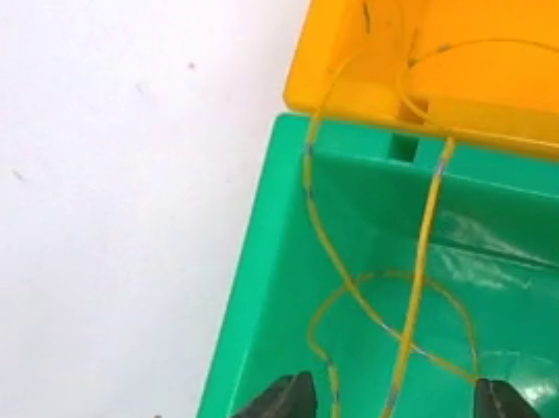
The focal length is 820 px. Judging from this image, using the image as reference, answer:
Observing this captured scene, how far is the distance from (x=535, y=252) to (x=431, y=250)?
39 millimetres

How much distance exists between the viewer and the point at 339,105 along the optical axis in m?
0.208

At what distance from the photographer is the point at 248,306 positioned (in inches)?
7.96

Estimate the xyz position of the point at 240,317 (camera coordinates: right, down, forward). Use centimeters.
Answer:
(-0.9, 2.7, 20.2)

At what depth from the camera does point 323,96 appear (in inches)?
8.25

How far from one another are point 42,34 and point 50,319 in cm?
11.2

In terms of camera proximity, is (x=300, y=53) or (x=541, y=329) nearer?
(x=300, y=53)

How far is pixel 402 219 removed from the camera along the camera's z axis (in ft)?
0.809

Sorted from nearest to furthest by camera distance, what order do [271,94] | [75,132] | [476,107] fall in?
[476,107]
[271,94]
[75,132]

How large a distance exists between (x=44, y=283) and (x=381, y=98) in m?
0.164

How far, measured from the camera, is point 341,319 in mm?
257

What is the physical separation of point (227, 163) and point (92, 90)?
6.3 cm

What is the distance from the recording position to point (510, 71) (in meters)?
0.274

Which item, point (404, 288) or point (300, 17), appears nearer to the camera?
point (404, 288)

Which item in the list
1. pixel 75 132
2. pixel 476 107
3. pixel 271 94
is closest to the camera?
pixel 476 107

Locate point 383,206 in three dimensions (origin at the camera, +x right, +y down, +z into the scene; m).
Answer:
(0.031, -0.001, 0.238)

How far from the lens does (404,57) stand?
0.897ft

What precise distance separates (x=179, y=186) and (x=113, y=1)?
81mm

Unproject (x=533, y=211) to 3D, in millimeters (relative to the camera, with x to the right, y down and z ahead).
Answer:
(63, 0, 198)

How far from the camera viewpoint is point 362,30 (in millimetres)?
228

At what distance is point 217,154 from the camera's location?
30.5cm

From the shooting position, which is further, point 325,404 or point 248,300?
point 325,404

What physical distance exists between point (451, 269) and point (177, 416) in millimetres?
107
